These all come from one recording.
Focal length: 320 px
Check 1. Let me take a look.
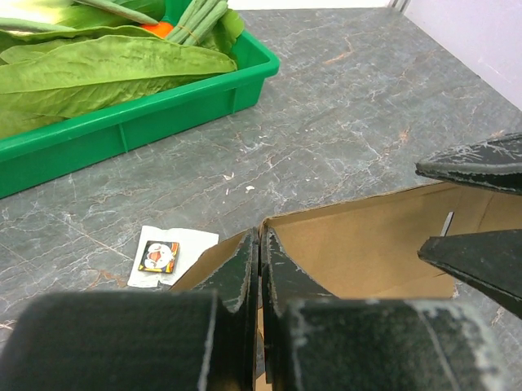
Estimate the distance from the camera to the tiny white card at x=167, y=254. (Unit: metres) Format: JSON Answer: {"result_m": 0.253}
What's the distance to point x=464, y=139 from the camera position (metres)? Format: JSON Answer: {"result_m": 0.440}
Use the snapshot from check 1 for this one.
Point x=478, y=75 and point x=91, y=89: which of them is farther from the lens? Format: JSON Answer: {"result": "point x=478, y=75"}
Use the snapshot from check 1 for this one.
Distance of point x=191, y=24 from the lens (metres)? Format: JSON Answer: {"result_m": 0.359}
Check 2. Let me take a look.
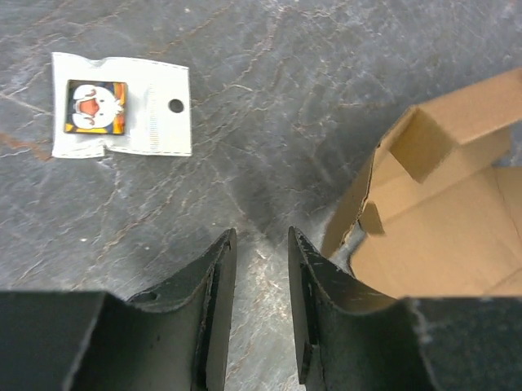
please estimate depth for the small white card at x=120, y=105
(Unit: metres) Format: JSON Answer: {"result_m": 0.155}
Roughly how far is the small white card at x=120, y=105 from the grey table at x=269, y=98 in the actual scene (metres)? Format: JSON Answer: {"result_m": 0.084}
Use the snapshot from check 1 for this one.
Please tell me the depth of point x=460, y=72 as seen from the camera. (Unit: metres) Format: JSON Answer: {"result_m": 0.559}
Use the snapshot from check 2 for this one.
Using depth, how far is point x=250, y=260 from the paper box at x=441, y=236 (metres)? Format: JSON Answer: {"result_m": 0.136}
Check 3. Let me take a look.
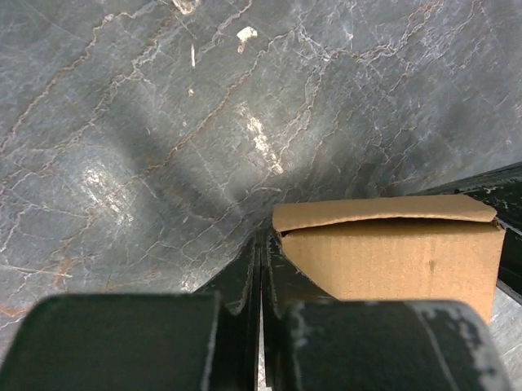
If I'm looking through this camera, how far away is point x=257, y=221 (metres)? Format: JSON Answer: {"result_m": 0.151}
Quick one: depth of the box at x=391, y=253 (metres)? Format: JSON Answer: {"result_m": 0.121}
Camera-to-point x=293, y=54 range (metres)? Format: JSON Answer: {"result_m": 0.134}
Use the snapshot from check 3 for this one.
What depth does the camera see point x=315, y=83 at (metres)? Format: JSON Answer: {"result_m": 0.141}
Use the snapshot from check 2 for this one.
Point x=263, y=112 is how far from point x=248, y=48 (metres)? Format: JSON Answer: {"result_m": 0.041}
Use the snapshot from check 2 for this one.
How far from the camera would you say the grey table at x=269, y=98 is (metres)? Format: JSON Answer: {"result_m": 0.194}
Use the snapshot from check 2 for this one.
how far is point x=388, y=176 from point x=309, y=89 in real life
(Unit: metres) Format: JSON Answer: {"result_m": 0.077}
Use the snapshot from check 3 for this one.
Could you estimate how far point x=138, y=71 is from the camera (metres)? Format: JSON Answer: {"result_m": 0.119}
